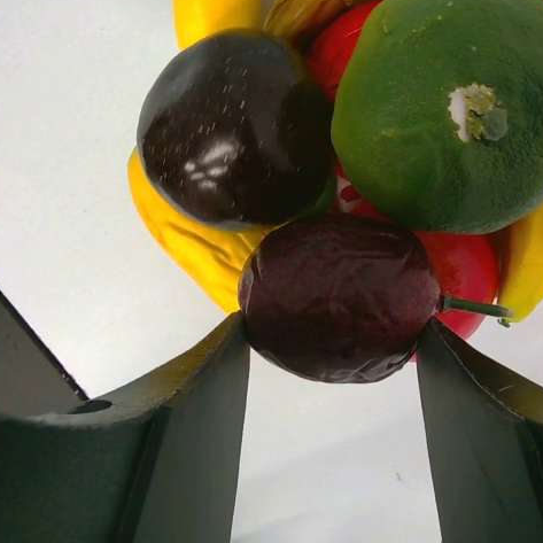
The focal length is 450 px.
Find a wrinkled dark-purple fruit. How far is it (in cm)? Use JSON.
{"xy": [334, 296], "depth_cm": 12.6}
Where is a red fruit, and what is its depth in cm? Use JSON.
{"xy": [466, 268], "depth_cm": 17.5}
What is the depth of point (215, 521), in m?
0.10
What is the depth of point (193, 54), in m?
0.15
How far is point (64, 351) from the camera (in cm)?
29.2
